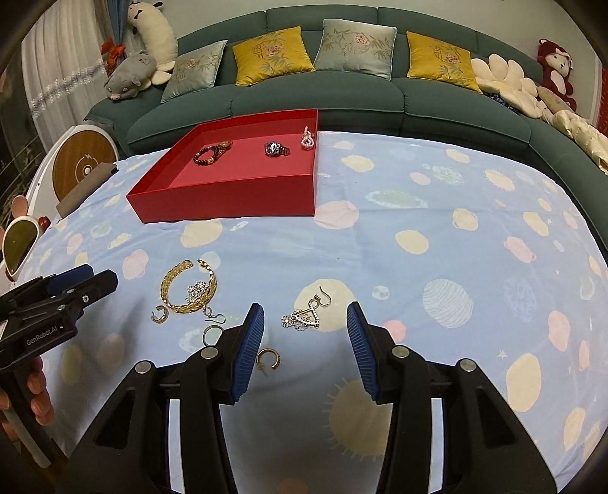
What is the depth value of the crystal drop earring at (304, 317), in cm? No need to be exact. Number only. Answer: 17
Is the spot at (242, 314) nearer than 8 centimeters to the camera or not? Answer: No.
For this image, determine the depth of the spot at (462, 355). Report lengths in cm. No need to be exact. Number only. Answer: 13
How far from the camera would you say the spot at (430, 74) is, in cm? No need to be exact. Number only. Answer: 82
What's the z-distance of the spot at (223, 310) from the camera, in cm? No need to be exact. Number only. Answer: 18
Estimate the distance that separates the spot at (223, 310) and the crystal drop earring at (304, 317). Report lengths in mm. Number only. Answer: 68
